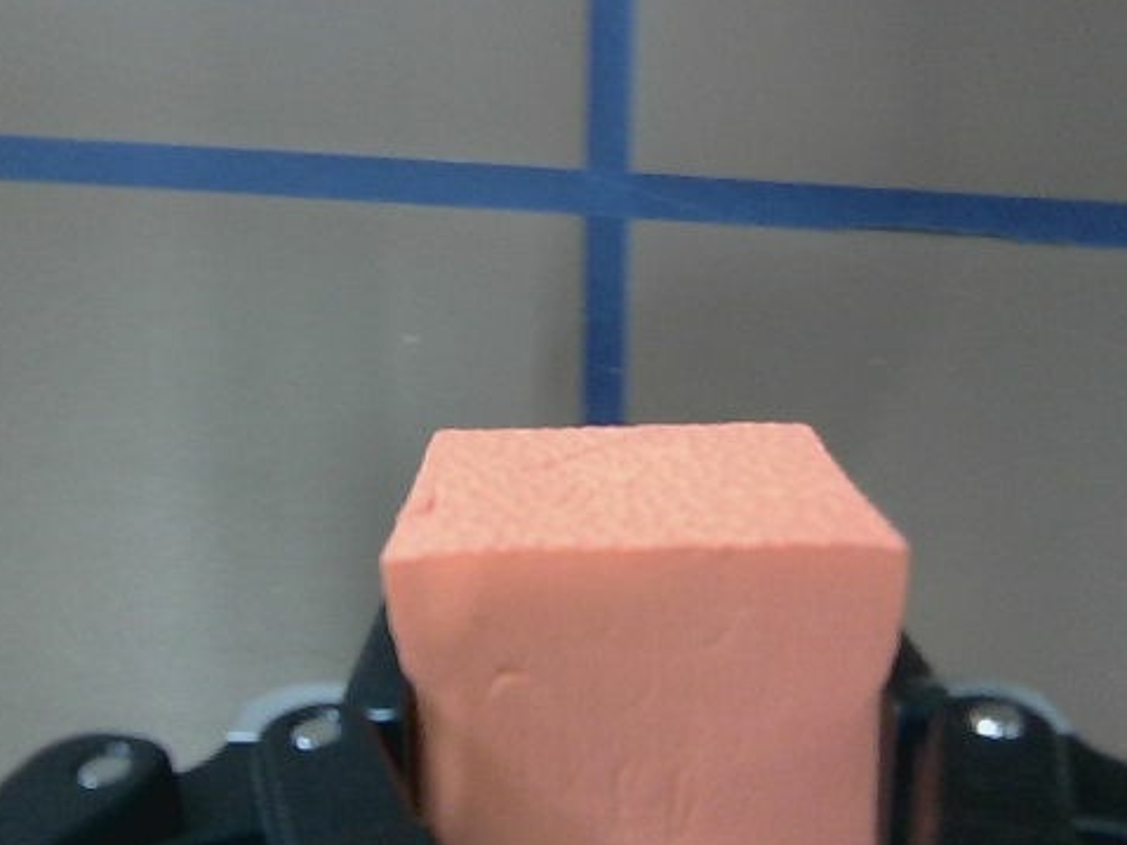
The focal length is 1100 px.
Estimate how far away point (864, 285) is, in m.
0.242
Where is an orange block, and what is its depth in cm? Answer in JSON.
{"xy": [648, 615], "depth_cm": 12.6}
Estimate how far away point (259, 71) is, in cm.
24.1
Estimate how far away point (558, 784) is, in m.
0.129
